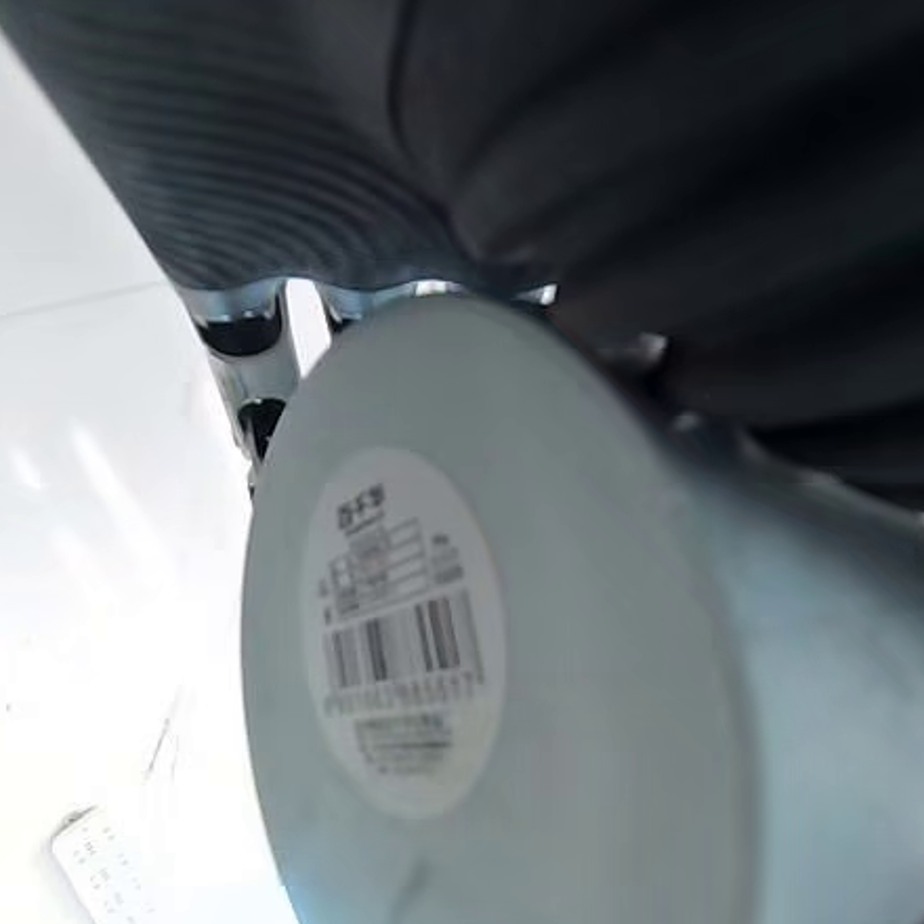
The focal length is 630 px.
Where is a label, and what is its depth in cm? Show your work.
Position in the image: (404, 605)
Edge pixels: (404, 452), (404, 815)
Span in pixels = 815 - 452 = 363 px
Real span ≈ 4.7 cm
Distance from the camera = focal length · real span / span in pixels = 630 · 4.7 / 363 = 8.2 cm
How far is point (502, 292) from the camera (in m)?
0.077
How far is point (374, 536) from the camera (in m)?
0.084
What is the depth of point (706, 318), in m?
0.060
